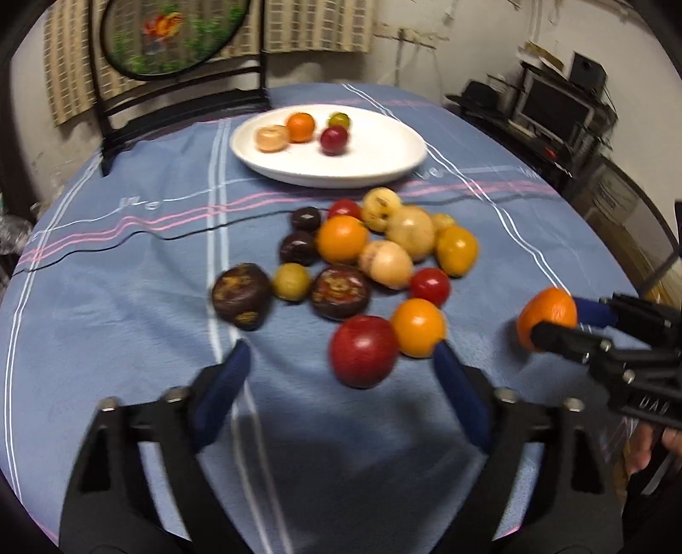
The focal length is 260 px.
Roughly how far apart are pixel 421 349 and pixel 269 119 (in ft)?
1.24

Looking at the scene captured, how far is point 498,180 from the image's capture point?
319 mm

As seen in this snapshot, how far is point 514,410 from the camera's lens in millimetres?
58

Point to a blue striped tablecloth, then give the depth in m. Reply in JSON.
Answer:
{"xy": [127, 264], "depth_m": 0.177}

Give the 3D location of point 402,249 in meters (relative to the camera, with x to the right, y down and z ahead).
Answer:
(0.044, -0.015, 0.184)

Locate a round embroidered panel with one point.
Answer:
[170, 38]

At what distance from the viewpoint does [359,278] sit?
0.18 meters

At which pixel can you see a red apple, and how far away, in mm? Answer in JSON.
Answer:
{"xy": [364, 350], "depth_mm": 130}

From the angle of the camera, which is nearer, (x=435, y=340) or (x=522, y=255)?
(x=435, y=340)

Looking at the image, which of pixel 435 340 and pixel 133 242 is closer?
pixel 435 340

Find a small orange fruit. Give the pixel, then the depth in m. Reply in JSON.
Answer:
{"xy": [418, 327], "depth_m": 0.147}

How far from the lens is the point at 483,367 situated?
15.5 centimetres

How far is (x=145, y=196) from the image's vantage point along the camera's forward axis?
251 mm

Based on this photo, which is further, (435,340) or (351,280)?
(351,280)

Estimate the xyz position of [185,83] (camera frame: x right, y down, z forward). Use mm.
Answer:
(-288, -348, 329)

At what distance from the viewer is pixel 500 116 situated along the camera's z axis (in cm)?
90.5

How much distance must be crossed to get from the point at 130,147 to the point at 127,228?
1.059 feet

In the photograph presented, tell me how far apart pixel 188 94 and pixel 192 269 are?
1.07 metres

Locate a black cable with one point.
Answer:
(170, 237)

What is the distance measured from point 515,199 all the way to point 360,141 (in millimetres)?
238

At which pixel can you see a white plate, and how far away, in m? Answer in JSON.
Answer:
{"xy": [383, 154], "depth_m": 0.329}

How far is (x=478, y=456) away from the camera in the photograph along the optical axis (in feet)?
0.37

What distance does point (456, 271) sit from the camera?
0.650ft
